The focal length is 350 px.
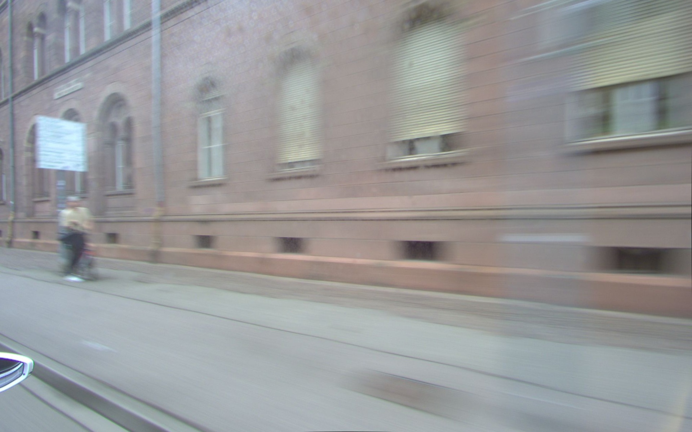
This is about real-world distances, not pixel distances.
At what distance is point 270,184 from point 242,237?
60.8 inches

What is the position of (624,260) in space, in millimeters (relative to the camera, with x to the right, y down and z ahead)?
(4107, 532, 5218)

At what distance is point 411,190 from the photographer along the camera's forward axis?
6.68 m

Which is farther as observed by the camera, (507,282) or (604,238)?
(507,282)

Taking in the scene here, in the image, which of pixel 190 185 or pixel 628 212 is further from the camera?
pixel 190 185

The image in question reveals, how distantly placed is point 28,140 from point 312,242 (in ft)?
58.4

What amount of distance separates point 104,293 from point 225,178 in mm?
4056

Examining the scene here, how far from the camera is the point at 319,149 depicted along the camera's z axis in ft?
25.6

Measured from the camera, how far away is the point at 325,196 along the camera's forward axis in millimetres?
7730

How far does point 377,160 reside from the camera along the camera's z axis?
23.1ft

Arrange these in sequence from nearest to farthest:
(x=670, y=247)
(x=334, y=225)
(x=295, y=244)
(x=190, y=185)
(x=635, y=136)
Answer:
(x=670, y=247), (x=635, y=136), (x=334, y=225), (x=295, y=244), (x=190, y=185)

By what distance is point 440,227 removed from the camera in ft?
20.5

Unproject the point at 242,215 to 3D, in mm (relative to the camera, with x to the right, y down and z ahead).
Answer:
(-2666, -182, 9065)

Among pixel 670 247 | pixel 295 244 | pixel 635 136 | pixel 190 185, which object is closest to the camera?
pixel 670 247

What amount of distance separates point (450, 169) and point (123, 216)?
36.5ft

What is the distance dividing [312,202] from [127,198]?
8.56 metres

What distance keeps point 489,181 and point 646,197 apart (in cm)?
207

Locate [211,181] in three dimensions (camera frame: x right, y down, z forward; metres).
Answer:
(-3.71, -1.08, 9.70)

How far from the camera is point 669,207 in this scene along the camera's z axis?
15.5 ft

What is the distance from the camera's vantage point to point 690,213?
4541 millimetres

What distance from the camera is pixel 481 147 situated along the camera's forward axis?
6.00 m

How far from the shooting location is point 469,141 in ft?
20.1

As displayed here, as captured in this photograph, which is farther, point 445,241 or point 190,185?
point 190,185
